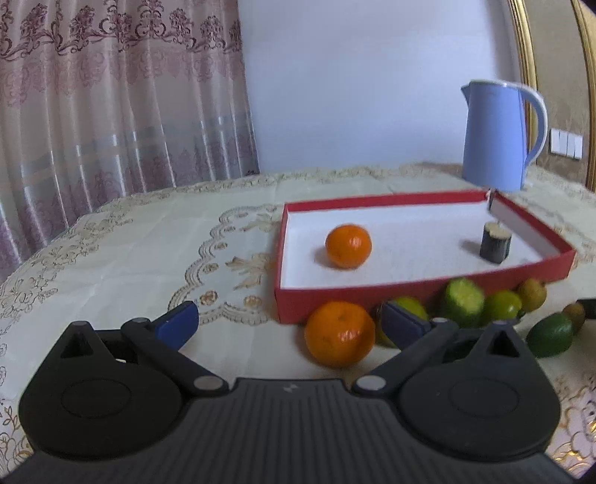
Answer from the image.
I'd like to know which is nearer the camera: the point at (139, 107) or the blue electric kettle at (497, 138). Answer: blue electric kettle at (497, 138)
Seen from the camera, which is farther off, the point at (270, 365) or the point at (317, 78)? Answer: point at (317, 78)
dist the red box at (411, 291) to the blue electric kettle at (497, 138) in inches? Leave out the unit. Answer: 18.4
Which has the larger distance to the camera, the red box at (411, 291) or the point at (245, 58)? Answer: point at (245, 58)
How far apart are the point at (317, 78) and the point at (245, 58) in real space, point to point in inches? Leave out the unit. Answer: 15.0
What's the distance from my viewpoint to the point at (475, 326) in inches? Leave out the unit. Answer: 6.2
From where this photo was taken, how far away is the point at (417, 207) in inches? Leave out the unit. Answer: 13.8
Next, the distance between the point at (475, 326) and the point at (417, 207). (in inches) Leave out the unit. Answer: 8.7
